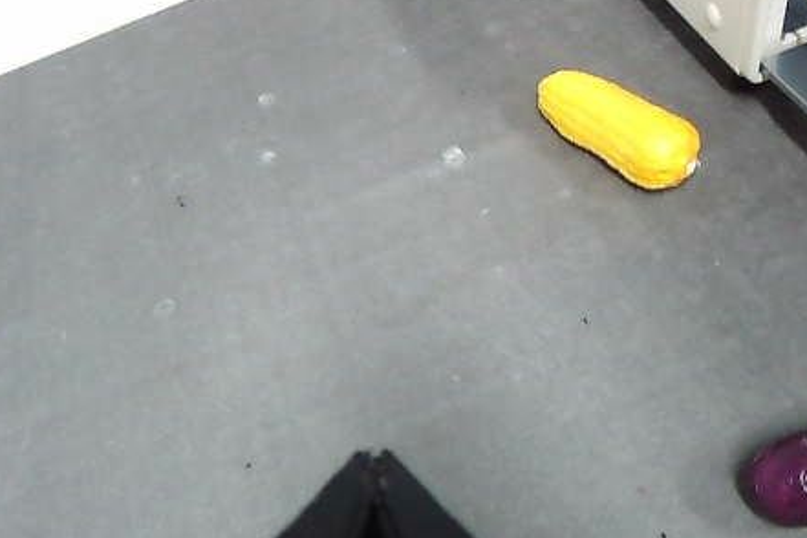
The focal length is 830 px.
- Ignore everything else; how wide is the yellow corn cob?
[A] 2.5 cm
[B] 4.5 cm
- B
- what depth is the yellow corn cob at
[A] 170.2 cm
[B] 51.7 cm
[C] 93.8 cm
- B
